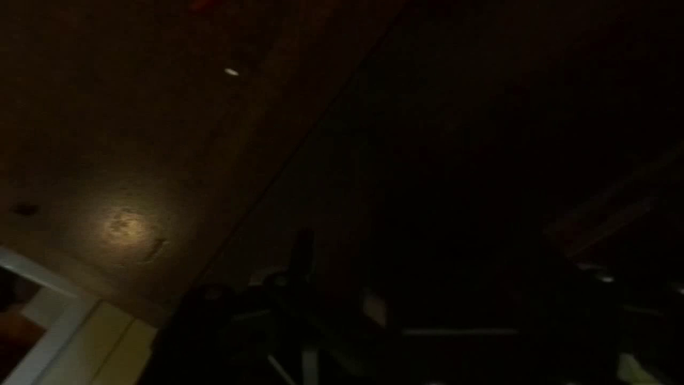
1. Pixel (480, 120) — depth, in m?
approx. 0.306 m
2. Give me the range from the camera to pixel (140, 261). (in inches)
approx. 19.0 in
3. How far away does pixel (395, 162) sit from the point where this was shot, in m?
approx. 0.340 m
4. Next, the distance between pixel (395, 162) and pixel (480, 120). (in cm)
approx. 7.6 cm
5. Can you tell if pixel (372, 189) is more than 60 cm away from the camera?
no
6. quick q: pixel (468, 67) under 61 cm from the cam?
yes
